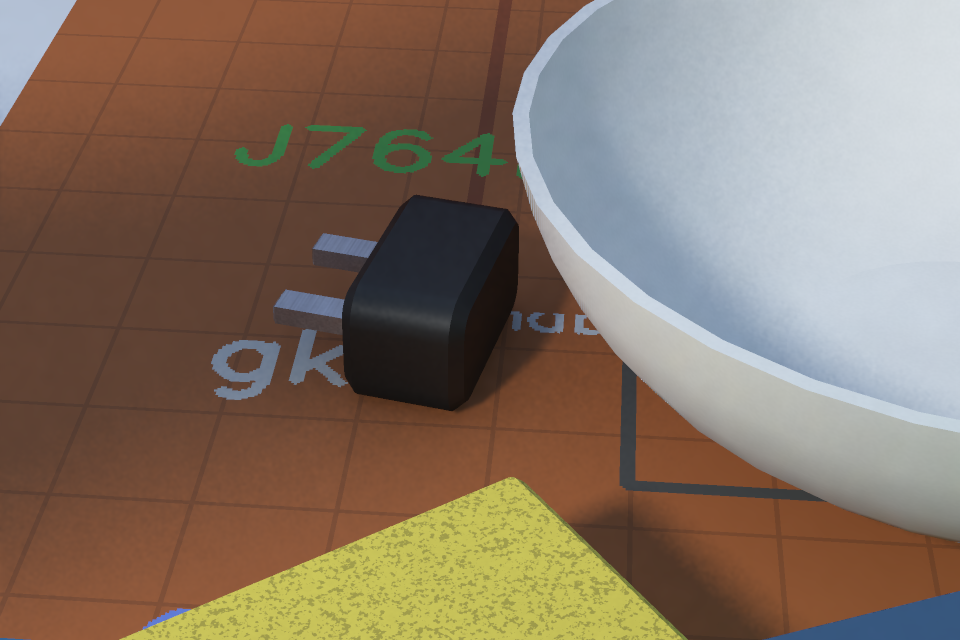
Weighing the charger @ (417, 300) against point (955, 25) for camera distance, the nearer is the charger @ (417, 300).
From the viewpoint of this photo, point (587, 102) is 0.371 metres away.
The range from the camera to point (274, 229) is 0.410 metres.
